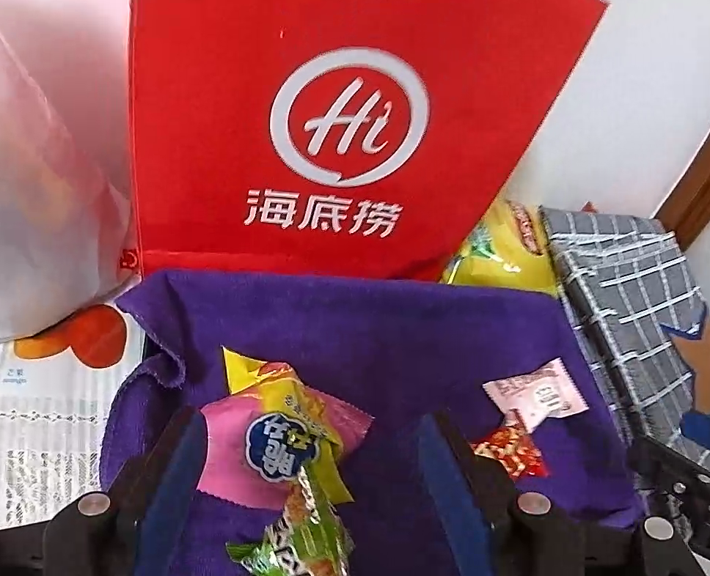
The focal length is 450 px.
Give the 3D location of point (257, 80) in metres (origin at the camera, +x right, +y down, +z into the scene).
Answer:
(-0.044, -0.098, 0.193)

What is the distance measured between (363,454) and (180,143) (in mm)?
209

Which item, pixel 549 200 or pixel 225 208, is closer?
pixel 225 208

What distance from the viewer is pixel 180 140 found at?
8.15 inches

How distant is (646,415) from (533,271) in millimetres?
166

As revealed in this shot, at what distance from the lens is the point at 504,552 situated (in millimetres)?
68

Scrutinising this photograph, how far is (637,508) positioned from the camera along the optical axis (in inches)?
10.10

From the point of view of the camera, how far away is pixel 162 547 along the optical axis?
0.071 meters

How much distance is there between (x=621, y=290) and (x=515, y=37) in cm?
33.2

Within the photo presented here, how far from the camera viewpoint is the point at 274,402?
0.669 ft

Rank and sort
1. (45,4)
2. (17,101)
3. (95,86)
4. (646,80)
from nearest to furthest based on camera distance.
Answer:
(17,101) → (45,4) → (95,86) → (646,80)

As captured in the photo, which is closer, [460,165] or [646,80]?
[460,165]

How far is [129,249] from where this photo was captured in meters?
0.302

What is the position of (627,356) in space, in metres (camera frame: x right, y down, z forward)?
(0.229, 0.055, 0.325)

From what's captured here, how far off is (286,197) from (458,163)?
0.103 meters

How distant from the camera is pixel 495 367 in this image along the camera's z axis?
0.343 m

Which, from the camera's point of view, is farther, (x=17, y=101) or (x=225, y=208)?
(x=225, y=208)

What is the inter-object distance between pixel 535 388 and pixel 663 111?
393 millimetres

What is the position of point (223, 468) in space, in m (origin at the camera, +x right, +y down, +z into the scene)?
(-0.059, 0.082, 0.187)

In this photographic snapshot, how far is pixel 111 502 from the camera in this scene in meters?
0.067

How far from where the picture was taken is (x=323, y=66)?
0.637 feet

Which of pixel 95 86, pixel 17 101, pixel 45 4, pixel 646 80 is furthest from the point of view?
pixel 646 80

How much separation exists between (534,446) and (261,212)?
23.8 centimetres
